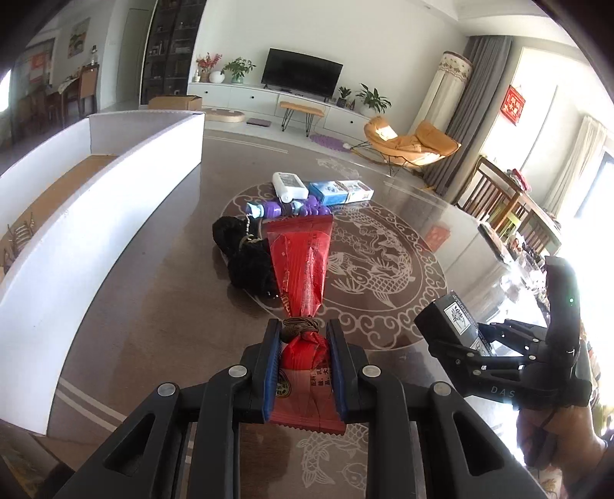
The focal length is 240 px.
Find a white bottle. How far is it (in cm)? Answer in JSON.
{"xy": [290, 186], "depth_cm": 34.3}
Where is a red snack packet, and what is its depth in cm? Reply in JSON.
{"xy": [301, 261], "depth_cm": 12.9}
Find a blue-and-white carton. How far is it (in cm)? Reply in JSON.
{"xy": [342, 192], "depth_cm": 37.7}
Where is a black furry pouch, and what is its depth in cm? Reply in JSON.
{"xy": [242, 257], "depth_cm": 23.0}
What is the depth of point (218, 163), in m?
0.430
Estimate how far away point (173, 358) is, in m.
0.181
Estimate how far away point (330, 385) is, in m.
0.090
